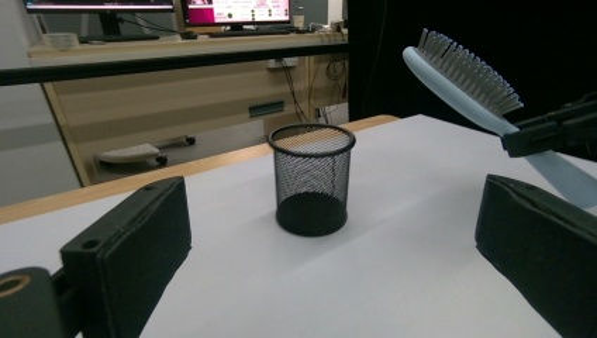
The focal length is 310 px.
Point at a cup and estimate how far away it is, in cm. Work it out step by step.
Location: (299, 138)
Edge pixels: (311, 124), (311, 235)
Span in the image = 235 - 124 = 111 px
Real span ≈ 12.4 cm
Distance = focal length · real span / span in the image = 310 · 12.4 / 111 = 34.6 cm
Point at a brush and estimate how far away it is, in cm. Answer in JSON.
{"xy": [448, 68], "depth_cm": 28.5}
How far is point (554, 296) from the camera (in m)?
0.068
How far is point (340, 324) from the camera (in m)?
0.230
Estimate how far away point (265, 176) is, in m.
0.445
